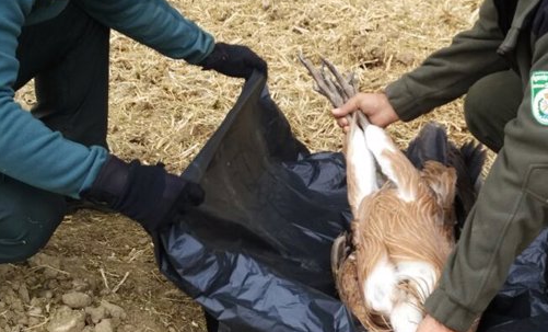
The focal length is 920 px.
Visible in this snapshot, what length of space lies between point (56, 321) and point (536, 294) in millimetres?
1415

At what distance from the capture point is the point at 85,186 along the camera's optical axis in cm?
229

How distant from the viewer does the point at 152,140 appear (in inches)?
149

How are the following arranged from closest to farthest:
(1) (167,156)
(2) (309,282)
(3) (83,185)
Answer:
(3) (83,185)
(2) (309,282)
(1) (167,156)

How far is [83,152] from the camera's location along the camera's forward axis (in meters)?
2.29

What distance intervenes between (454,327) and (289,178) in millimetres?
1065

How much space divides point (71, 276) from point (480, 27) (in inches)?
58.7

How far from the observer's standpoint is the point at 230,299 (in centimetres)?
248

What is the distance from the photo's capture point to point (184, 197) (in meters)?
2.39

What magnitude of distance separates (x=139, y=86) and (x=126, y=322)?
1655 mm

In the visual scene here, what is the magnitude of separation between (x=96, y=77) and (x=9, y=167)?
936mm

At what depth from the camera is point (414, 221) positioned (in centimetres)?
287

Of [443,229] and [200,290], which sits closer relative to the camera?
[200,290]

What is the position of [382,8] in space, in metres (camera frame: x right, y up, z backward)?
(0.55, 0.80, -4.75)

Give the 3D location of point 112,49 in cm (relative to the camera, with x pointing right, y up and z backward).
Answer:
(-76, 55, -435)

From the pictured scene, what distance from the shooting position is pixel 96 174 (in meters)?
2.29

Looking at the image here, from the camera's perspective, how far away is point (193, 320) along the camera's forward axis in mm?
2801

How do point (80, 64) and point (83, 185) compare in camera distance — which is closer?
point (83, 185)

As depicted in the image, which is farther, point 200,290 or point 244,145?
point 244,145

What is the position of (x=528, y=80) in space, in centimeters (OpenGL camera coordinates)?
(64, 21, -236)

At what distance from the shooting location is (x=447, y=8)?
481 cm

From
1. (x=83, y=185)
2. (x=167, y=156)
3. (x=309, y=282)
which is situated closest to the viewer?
(x=83, y=185)

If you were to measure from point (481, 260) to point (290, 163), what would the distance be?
1.17 meters
